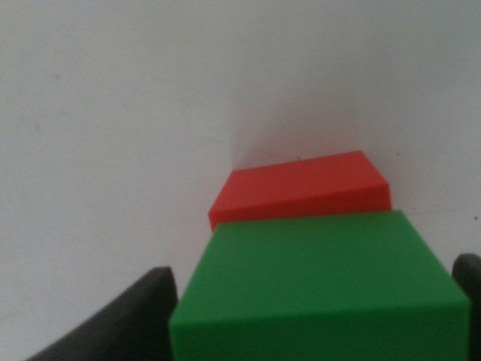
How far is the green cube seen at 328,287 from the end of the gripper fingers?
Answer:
Approx. 28mm.
